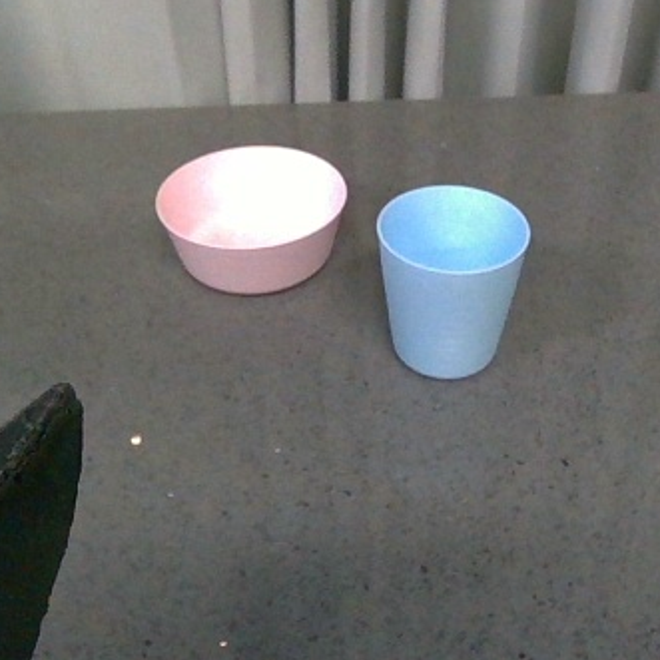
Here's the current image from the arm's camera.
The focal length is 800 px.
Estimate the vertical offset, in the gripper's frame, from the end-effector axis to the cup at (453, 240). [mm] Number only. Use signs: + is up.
-162

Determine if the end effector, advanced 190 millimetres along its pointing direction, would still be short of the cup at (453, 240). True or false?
True

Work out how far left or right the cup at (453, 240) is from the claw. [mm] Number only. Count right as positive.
+54

